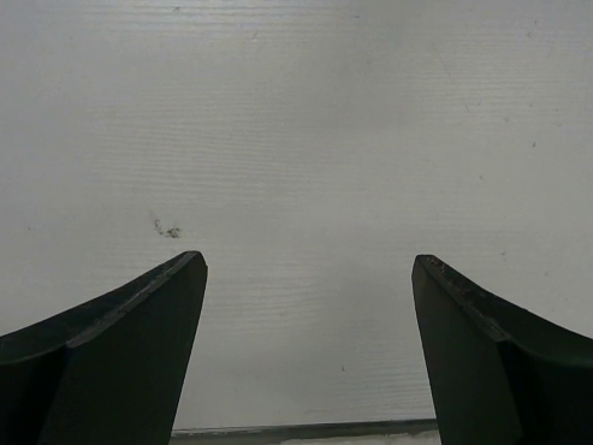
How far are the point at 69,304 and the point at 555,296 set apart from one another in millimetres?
316

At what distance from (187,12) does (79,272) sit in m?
0.167

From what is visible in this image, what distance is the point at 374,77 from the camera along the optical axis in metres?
0.274

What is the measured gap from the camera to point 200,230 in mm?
291

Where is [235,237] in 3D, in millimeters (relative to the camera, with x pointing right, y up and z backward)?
(-37, -9, -293)

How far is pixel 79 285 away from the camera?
0.296 metres

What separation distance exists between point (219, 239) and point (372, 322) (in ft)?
0.370

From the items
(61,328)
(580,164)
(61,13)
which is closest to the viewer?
(61,328)

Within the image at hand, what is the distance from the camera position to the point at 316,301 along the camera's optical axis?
0.998 ft

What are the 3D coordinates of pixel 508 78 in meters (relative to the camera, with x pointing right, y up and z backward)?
(0.130, 0.088, -0.277)

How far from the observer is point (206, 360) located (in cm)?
31.1

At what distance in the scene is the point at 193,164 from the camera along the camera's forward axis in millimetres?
282

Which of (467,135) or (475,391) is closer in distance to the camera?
(475,391)

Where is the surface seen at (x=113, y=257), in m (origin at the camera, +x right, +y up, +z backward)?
(-0.111, -0.021, -0.293)

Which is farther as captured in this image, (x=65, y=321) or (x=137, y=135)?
(x=137, y=135)

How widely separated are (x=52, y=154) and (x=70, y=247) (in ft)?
0.183

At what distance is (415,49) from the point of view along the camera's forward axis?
272 mm

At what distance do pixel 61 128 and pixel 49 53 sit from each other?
0.041 meters

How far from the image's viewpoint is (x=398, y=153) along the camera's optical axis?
28.5 cm

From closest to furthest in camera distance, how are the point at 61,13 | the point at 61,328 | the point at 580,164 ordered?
the point at 61,328 → the point at 61,13 → the point at 580,164

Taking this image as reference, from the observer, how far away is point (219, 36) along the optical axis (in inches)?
10.50

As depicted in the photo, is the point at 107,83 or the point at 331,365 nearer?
the point at 107,83

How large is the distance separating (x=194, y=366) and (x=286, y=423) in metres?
0.075
